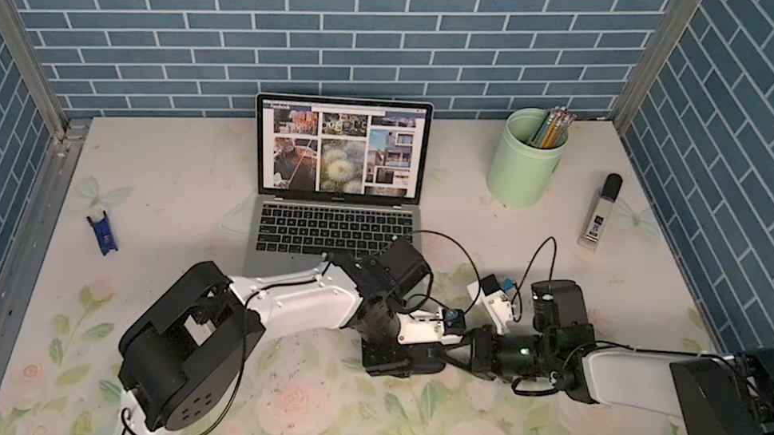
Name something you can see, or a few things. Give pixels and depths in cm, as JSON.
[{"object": "mint green pencil cup", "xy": [521, 175], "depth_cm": 105.9}, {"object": "bundle of coloured pencils", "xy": [552, 131], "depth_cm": 100.6}]
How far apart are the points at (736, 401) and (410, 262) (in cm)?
36.2
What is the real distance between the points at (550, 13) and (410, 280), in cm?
60.6
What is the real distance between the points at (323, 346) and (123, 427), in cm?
40.2
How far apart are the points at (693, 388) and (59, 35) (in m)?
1.093
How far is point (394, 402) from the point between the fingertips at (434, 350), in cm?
9.7
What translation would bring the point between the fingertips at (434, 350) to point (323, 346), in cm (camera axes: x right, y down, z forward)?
-16.7, 0.2, 3.3
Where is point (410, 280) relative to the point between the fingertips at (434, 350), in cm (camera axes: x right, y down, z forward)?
-5.6, -12.7, -11.6
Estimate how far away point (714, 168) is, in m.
0.982
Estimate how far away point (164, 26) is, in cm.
108.3
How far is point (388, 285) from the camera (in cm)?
74.4
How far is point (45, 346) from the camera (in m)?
0.921
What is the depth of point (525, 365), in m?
0.790
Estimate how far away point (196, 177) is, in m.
1.138
